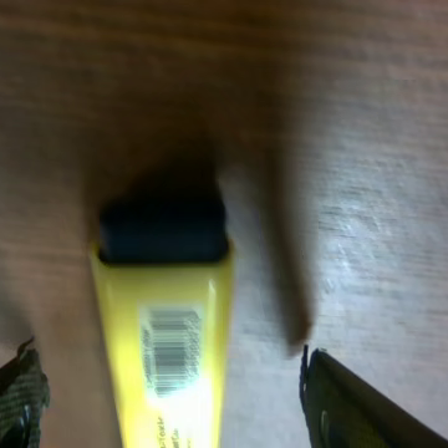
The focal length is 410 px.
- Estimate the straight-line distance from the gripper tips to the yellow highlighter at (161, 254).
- 37 mm
